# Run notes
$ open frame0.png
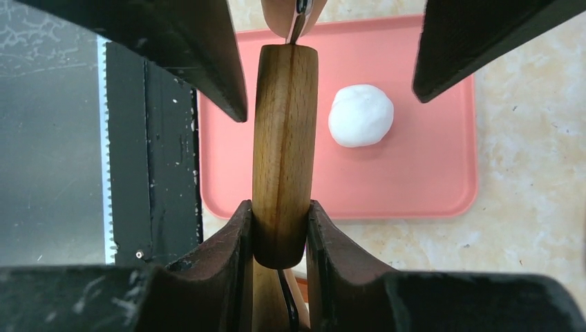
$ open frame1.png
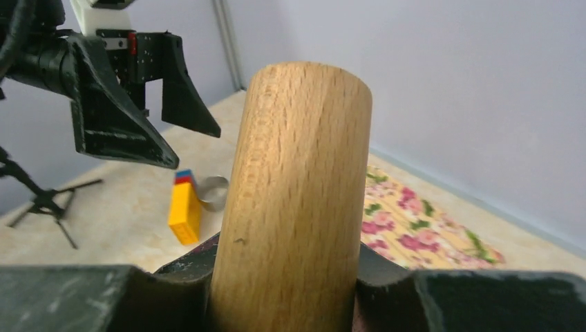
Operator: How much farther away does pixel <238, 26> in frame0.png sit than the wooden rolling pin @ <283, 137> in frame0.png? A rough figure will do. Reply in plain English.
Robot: by 10 inches
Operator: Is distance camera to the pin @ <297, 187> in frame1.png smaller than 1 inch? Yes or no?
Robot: no
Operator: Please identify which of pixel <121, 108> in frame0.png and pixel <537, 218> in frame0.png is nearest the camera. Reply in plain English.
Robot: Closer: pixel <537, 218> in frame0.png
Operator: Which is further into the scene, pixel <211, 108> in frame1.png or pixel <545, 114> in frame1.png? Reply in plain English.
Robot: Pixel <211, 108> in frame1.png is deeper.
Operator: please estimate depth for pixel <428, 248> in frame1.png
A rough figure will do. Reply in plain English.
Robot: Close to 19 inches.
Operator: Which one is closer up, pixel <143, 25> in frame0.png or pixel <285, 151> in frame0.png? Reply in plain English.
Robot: The closer one is pixel <143, 25> in frame0.png.
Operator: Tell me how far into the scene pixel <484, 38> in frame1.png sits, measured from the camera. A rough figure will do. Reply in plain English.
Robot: 17 inches, roughly.
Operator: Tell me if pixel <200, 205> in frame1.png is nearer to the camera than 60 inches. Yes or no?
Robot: yes
